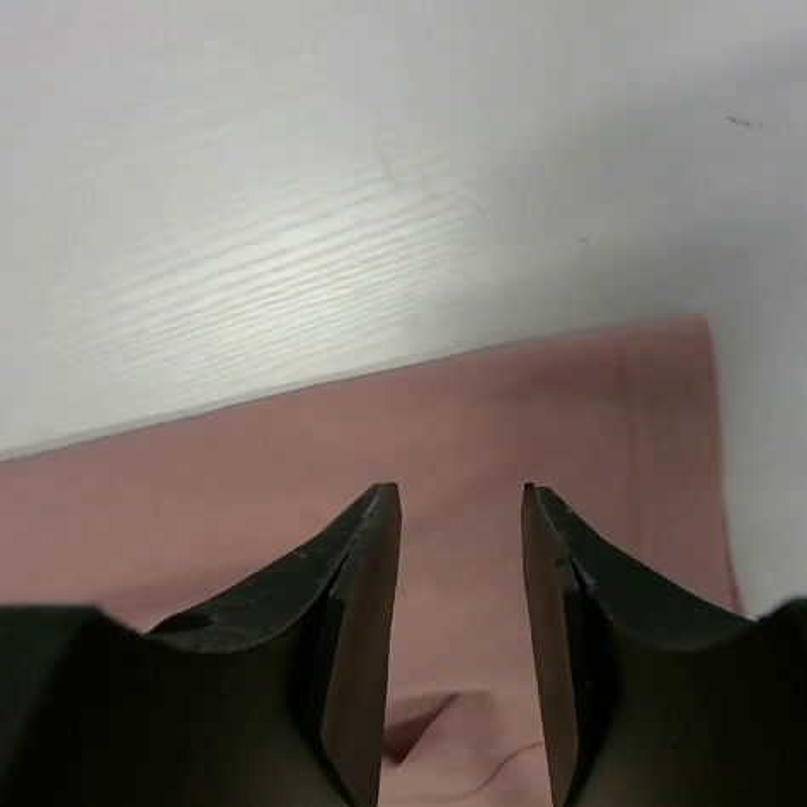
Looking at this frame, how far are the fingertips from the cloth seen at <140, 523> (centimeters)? Approx. 13.6 centimeters
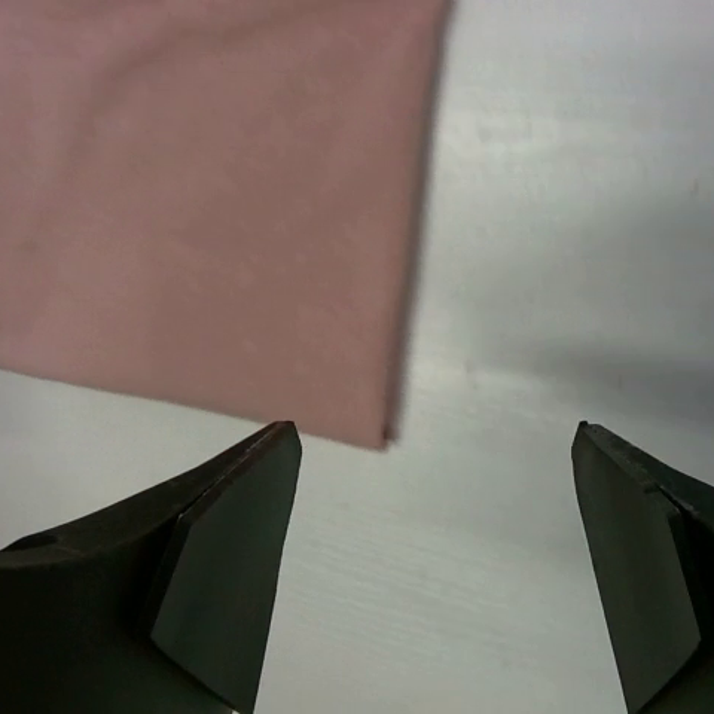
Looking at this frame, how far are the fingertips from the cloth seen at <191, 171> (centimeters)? Approx. 15.8 centimeters
